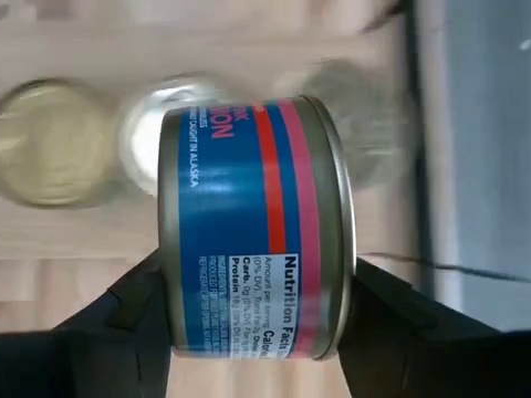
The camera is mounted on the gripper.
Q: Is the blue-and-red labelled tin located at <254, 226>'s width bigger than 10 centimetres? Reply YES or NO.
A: NO
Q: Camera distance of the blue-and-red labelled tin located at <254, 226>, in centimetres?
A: 8 centimetres
